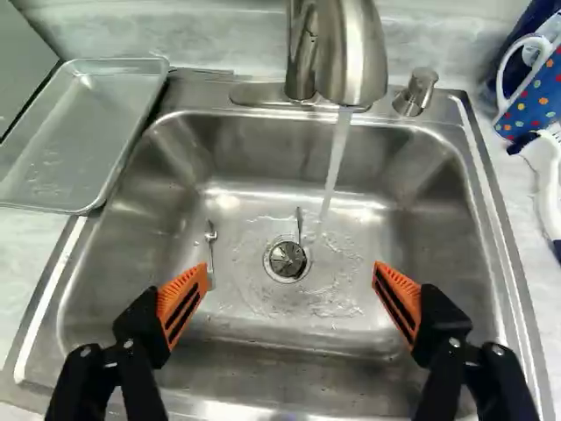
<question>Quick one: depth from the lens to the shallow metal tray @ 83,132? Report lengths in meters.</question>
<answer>approx. 0.348 m</answer>
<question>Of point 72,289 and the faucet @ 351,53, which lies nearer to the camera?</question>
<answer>the faucet @ 351,53</answer>
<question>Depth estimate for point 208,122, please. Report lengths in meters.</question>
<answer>approx. 0.379 m</answer>
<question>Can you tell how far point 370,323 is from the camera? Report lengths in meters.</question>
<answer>approx. 0.414 m</answer>
